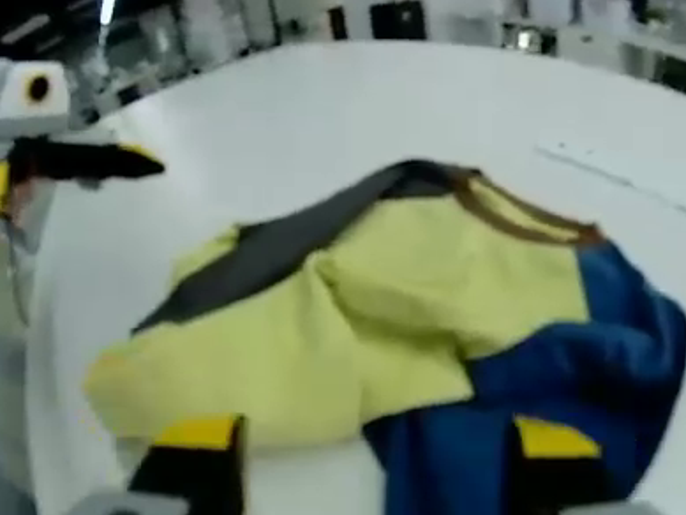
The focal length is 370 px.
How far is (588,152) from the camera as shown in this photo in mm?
350

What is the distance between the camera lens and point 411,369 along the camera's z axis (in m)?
0.18

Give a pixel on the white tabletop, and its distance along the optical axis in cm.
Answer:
(529,127), 42.2 cm

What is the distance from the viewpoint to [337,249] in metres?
0.28

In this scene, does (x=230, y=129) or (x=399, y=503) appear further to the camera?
(x=230, y=129)

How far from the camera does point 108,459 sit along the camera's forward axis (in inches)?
6.71

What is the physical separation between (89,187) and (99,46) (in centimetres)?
589.8

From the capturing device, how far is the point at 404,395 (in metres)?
0.17

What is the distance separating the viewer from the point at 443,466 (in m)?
0.14

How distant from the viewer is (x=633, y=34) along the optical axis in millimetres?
1415

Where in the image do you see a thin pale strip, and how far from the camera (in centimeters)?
[662, 194], 26.8 centimeters

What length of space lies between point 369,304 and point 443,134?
326 mm

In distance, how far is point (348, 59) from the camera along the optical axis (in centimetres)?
100.5

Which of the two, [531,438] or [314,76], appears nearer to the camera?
[531,438]

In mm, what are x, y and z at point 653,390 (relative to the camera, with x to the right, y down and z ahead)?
(154, 69, 128)

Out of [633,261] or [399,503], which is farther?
[633,261]

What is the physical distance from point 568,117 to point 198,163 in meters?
0.55

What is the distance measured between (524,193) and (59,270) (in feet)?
1.72

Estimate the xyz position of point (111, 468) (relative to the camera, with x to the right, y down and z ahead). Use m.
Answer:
(-0.143, 0.128, 0.166)
